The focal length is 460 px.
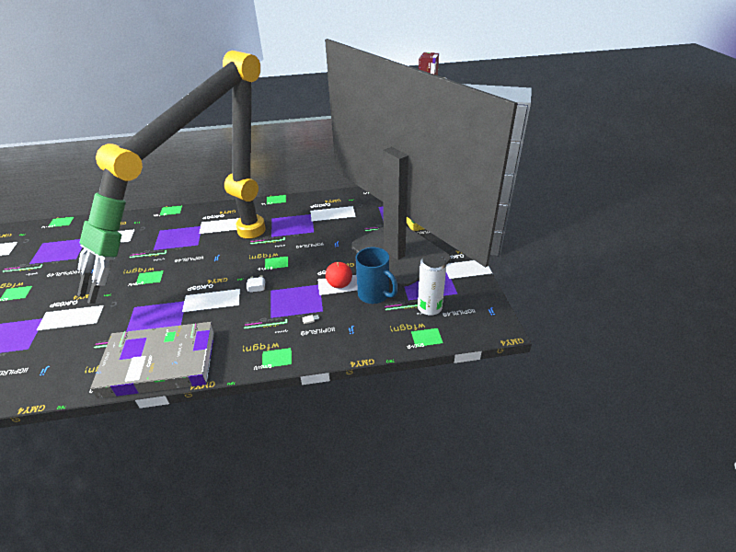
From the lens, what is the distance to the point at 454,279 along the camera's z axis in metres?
1.091

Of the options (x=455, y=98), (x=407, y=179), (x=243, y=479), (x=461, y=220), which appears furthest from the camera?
(x=243, y=479)

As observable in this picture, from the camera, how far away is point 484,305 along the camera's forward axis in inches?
40.18

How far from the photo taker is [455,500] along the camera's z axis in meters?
1.514

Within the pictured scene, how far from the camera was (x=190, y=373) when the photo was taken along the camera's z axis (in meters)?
0.864

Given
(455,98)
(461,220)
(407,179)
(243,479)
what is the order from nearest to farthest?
(455,98) < (461,220) < (407,179) < (243,479)

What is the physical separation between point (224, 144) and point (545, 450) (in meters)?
1.467

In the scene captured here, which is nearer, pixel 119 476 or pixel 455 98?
pixel 455 98

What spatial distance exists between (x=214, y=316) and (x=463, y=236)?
1.856ft

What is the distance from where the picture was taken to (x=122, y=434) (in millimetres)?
1733

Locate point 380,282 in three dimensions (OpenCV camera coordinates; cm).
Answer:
(2.7, 1.5, 100.0)

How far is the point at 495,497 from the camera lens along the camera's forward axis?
151.9 centimetres

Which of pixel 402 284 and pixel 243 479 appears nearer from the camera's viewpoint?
pixel 402 284

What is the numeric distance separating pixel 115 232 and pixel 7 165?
0.596 meters

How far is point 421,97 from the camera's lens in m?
0.870

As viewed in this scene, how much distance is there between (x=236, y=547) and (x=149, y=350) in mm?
865

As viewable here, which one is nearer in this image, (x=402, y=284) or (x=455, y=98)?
(x=455, y=98)

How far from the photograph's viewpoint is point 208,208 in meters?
1.364

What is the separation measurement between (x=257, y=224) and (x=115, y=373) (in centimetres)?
51.8

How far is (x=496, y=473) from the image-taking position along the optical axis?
1580mm

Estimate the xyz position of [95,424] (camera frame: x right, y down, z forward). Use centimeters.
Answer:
(-104.7, 57.1, 177.0)

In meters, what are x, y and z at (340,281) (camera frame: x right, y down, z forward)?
(-0.061, 0.011, 1.042)

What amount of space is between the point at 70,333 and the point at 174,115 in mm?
517
